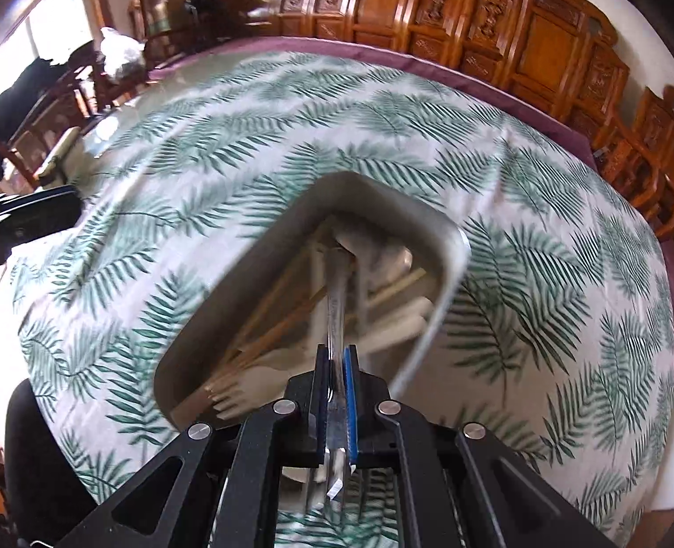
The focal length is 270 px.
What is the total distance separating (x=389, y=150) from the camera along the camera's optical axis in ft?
0.971

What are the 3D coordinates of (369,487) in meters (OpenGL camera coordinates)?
(0.022, -0.142, -0.141)

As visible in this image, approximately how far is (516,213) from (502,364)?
17.7 centimetres

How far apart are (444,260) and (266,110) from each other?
1.103 ft

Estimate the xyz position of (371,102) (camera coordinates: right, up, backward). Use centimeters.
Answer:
(5.2, 26.5, -35.8)

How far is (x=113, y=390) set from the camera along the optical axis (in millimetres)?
160

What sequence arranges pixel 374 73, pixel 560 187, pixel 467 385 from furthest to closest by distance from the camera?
pixel 374 73, pixel 560 187, pixel 467 385

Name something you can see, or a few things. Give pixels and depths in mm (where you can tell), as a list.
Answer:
- metal spoon (336, 298)
- tray (453, 254): 181 mm
- pale fork (225, 402): 149 mm

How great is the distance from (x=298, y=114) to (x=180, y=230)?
9.04 inches

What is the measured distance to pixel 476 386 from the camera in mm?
174

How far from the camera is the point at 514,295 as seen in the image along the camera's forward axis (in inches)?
8.24

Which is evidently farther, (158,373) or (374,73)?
(374,73)

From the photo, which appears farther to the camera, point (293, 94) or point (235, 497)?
point (293, 94)

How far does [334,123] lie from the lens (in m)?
0.322

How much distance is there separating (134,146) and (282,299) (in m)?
0.401

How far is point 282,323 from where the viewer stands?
0.619 ft

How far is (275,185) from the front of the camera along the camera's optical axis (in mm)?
264

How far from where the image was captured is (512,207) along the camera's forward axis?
0.857ft
